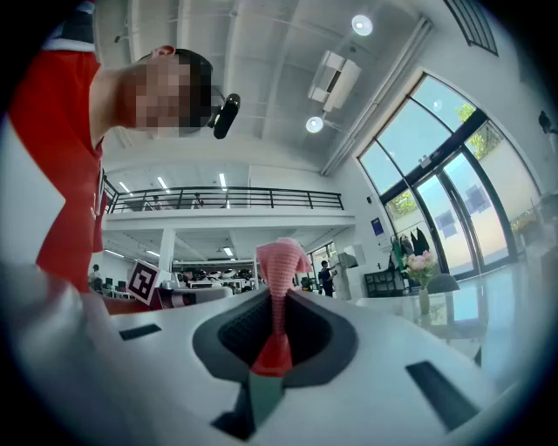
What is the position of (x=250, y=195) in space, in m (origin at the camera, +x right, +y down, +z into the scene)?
(-0.950, -0.862, 3.822)

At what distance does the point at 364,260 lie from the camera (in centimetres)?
357.0

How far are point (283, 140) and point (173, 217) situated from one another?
4483mm

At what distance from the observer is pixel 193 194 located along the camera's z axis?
3333 mm

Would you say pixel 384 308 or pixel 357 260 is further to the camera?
pixel 357 260

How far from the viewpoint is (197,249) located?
4882 mm

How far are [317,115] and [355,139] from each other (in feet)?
5.027

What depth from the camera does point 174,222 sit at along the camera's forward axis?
8.564ft

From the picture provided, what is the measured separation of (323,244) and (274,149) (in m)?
4.521

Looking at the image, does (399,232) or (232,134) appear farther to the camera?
(232,134)

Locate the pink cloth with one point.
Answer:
[279,265]

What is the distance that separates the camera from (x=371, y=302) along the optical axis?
0.892 metres

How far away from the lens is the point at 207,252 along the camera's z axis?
5.247m

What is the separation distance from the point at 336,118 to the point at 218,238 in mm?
5780

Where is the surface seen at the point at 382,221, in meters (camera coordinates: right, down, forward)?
(2.704, -0.069, 3.049)

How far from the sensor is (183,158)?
442.0 centimetres

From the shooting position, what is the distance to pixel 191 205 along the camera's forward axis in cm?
311.5

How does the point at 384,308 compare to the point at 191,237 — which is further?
the point at 191,237
